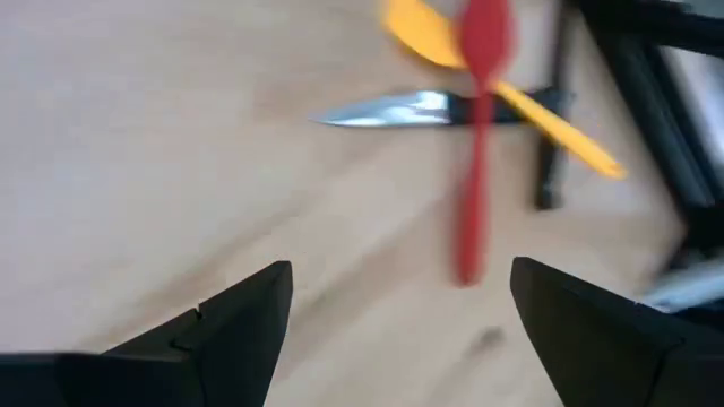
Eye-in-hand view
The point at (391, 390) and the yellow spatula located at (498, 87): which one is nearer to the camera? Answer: It looks like the point at (391, 390) is nearer.
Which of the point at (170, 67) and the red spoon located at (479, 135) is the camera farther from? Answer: Probably the red spoon located at (479, 135).
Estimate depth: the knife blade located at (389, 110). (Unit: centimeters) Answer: 23.6 centimeters, roughly.
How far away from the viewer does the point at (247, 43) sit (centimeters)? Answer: Somewhere near 20.5 centimeters.
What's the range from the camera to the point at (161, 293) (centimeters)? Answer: Looks like 17.4 centimeters.
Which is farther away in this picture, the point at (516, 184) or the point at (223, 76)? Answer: the point at (516, 184)
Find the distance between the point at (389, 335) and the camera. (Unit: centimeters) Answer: Approximately 22.0 centimeters.
